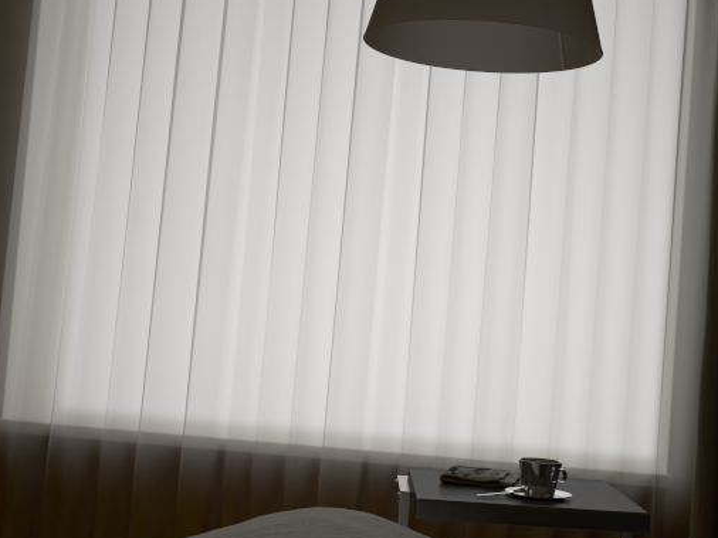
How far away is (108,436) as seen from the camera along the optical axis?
3.88 metres

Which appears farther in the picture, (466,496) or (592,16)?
(466,496)

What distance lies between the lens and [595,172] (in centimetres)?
373

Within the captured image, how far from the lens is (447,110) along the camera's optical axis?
379 cm

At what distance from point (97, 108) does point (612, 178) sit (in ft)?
5.27

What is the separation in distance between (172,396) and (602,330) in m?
1.32

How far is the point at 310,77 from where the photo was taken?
3870 millimetres

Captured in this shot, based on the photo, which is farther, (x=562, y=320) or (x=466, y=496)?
(x=562, y=320)

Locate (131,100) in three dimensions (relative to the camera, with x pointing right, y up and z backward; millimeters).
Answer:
(-708, 528, -3962)

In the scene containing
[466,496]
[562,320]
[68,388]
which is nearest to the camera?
[466,496]

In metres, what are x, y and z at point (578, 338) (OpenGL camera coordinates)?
(0.66, -0.21, -3.72)

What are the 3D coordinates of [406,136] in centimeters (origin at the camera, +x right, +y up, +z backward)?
(15, 40, -380)

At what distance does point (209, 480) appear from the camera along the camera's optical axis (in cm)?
386

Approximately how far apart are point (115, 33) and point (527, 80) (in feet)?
4.22

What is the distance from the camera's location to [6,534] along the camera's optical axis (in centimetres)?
391

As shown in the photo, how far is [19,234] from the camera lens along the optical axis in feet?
13.1

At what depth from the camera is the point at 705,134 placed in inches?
144

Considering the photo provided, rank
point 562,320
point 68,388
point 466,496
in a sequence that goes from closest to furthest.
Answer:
1. point 466,496
2. point 562,320
3. point 68,388

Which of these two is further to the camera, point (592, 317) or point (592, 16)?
point (592, 317)

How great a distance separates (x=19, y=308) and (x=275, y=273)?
2.69 ft

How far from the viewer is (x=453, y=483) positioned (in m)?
2.89

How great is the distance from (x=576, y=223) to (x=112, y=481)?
1611 millimetres

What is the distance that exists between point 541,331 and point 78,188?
1.50 m
